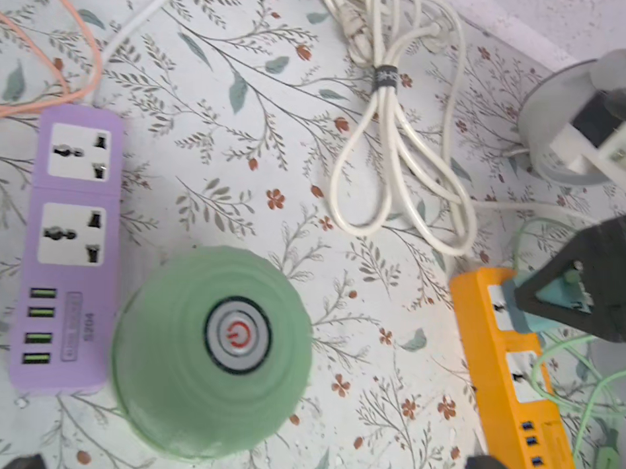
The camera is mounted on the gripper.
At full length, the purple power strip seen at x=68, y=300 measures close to 15.5 centimetres.
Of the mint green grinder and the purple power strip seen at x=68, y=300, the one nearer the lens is the mint green grinder.
